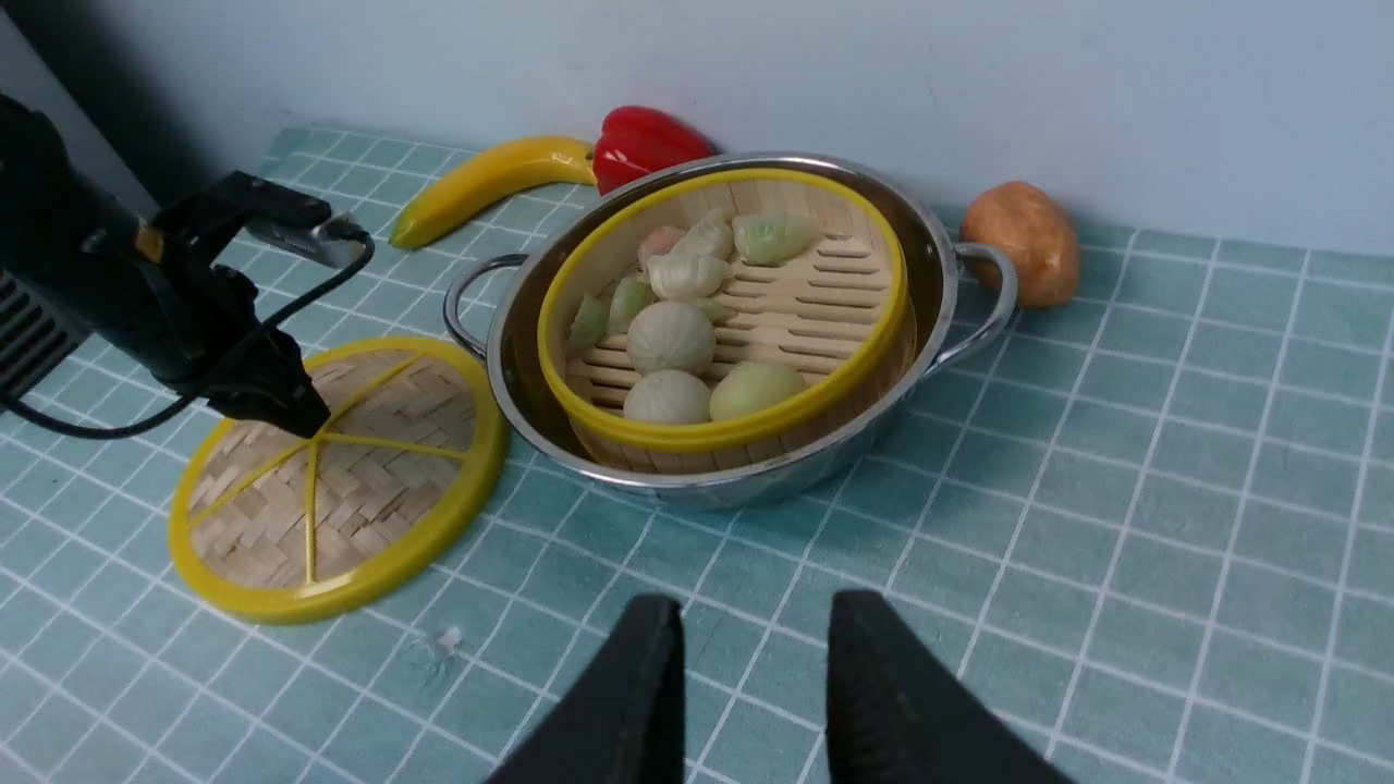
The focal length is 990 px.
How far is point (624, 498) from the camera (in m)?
0.590
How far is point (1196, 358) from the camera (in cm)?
56.1
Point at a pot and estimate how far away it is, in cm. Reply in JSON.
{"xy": [767, 480], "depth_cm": 51.1}
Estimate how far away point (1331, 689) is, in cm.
43.0
